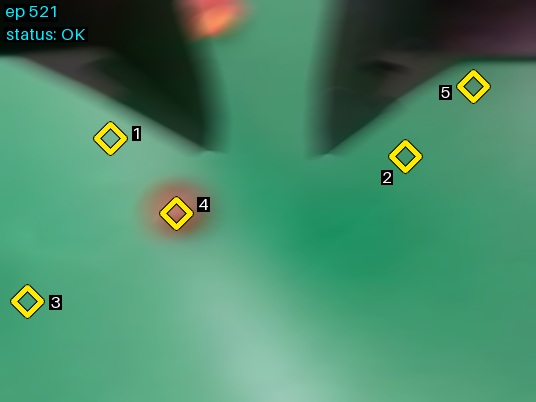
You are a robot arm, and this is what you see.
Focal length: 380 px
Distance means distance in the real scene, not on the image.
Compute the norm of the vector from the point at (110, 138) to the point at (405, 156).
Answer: Roughly 14 centimetres
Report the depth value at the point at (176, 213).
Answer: Roughly 17 centimetres
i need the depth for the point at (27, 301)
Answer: Roughly 17 centimetres
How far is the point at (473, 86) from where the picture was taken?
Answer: Roughly 17 centimetres
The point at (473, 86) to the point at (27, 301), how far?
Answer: Roughly 22 centimetres
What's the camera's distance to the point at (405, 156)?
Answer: Roughly 17 centimetres
